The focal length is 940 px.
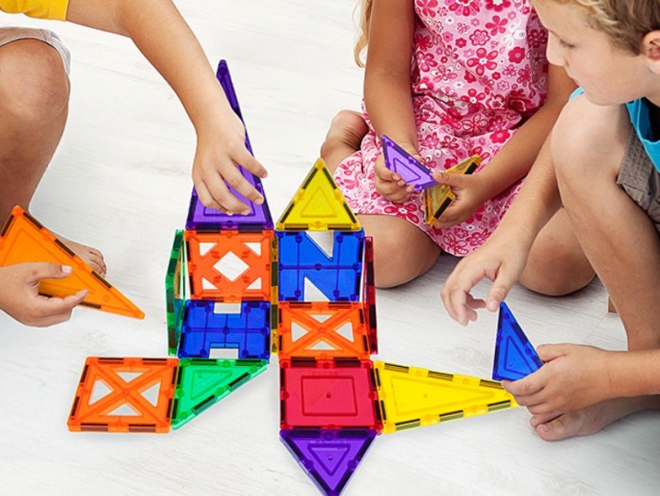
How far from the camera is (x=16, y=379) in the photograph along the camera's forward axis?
110cm

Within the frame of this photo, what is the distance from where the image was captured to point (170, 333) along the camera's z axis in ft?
3.51

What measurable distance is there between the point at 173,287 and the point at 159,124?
552 millimetres

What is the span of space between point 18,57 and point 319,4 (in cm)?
83

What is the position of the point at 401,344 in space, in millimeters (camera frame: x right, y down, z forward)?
(88, 118, 1152)

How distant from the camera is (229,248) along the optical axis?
110 centimetres

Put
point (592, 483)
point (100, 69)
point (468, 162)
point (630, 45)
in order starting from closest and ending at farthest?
point (630, 45)
point (592, 483)
point (468, 162)
point (100, 69)

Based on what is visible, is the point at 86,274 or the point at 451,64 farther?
the point at 451,64

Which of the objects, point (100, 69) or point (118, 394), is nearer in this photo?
point (118, 394)

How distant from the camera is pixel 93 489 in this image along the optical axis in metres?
0.98

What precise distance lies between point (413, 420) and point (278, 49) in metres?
0.88

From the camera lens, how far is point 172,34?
42.2 inches

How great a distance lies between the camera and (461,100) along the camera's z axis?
128 centimetres

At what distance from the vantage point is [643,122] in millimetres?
899

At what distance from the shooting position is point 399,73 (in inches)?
50.4

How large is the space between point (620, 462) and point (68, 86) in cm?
81

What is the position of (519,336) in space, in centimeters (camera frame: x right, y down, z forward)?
(21, 10, 103)

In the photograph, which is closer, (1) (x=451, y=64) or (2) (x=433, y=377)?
(2) (x=433, y=377)

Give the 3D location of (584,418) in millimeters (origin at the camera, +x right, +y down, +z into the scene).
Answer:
(274, 183, 1020)

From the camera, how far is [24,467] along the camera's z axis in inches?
39.2

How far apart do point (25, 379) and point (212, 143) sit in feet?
1.20

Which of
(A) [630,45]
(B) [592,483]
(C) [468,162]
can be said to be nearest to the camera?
(A) [630,45]

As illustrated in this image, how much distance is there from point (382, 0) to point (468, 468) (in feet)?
2.01
